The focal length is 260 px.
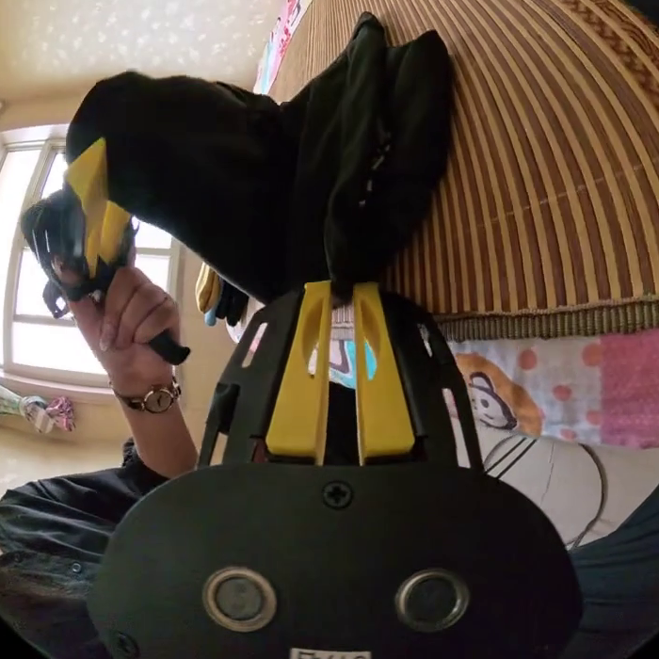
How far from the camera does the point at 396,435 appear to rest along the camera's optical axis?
0.213 feet

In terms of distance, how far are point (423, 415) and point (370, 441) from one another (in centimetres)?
1.6

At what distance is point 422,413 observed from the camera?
0.226 feet

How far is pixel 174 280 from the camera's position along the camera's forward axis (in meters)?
1.418

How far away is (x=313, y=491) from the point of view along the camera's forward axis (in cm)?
4.9

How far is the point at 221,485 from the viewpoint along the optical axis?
0.163 feet

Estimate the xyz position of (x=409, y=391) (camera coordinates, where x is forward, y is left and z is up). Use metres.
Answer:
(0.074, -0.023, -0.018)

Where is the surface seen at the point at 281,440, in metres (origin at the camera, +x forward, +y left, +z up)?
(0.065, 0.012, -0.029)

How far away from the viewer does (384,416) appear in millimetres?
69

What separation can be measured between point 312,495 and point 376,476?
0.045ft

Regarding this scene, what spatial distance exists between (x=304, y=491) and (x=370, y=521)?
14 mm

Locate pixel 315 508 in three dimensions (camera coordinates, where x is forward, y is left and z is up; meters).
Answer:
(0.047, 0.003, -0.036)

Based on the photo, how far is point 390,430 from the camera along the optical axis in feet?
0.217

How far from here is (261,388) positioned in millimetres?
76

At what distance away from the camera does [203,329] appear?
151.3 centimetres
